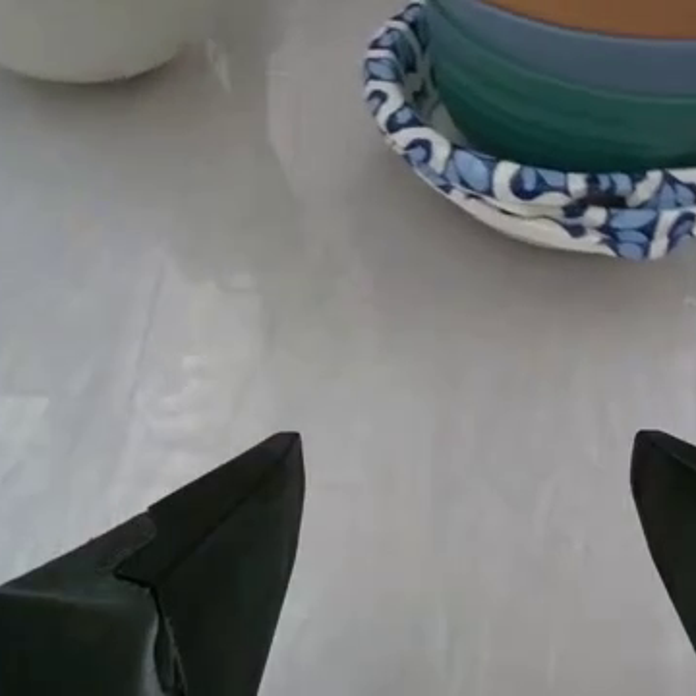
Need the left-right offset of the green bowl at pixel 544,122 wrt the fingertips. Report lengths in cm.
right 4.0 cm

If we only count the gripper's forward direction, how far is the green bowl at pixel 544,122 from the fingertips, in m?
0.154 m

